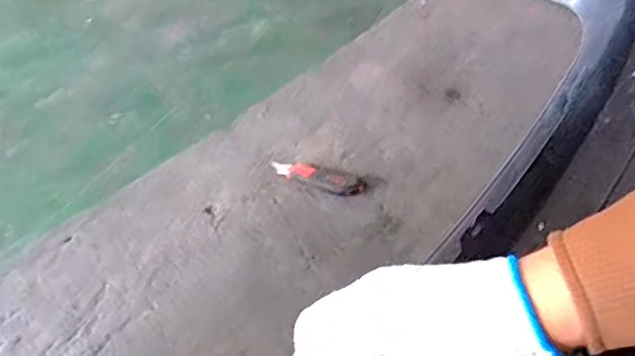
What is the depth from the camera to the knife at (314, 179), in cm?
99.7
